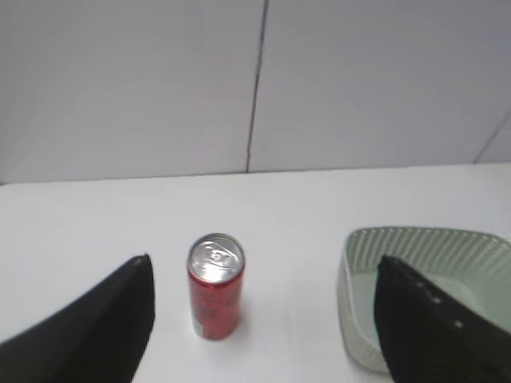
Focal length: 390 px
Query: You're trying to reach the red soda can @ (x=216, y=286). Move left or right?
Result: Left.
Query: Let me know the depth of the red soda can @ (x=216, y=286). Write numbers in words.
Result: Three hundred sixty millimetres.
